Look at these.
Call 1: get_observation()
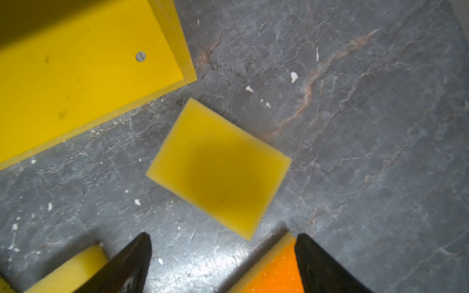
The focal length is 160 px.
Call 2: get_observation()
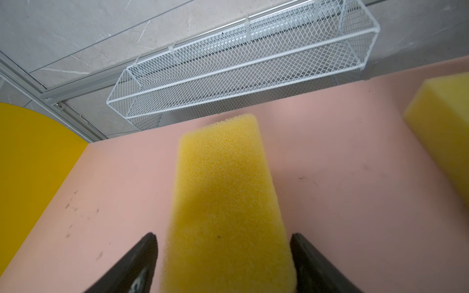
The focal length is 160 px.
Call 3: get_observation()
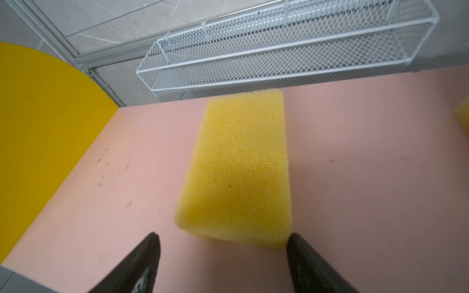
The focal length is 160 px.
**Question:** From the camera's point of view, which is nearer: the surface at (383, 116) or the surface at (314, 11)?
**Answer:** The surface at (383, 116)

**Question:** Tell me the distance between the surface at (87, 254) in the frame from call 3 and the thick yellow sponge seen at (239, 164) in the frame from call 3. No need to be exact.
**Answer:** Roughly 14 cm

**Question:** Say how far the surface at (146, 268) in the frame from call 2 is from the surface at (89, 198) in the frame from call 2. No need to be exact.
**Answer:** Roughly 15 cm

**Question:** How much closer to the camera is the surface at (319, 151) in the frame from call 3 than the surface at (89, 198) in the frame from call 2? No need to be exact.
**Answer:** 5 cm

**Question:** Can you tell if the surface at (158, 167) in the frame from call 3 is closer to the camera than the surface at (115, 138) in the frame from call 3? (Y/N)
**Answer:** Y

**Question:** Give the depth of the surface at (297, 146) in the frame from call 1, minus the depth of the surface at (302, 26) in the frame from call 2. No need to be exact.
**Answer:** -12 cm

